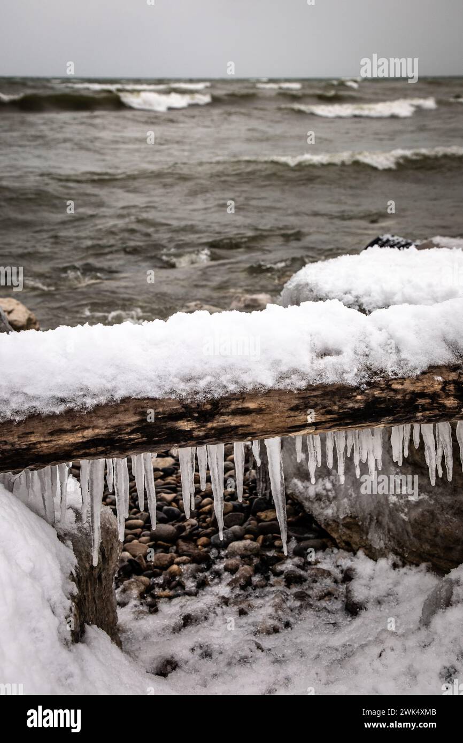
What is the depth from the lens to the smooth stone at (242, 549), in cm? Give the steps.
Edges: (225, 552), (260, 546)
Actual span across the line of sight ≈ 24.9 cm
Apparent span = sqrt((260 - 225)^2 + (552 - 546)^2) = 36 px
Focal length ≈ 550 px
Depth = focal length * actual span / apparent span = 550 * 24.9 / 36 = 380.4 cm
